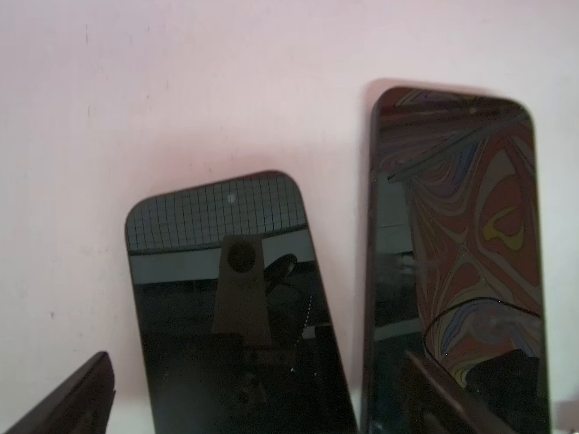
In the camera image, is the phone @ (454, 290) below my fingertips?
no

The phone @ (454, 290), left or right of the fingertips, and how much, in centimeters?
8.2 centimeters to the right

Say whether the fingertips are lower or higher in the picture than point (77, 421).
higher

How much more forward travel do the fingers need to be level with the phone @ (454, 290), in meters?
0.030 meters

